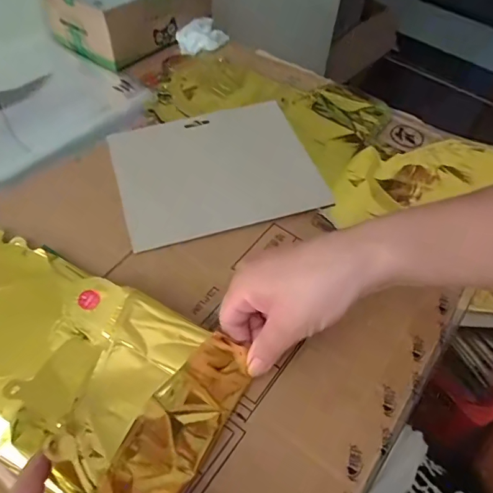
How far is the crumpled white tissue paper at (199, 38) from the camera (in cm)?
58.8
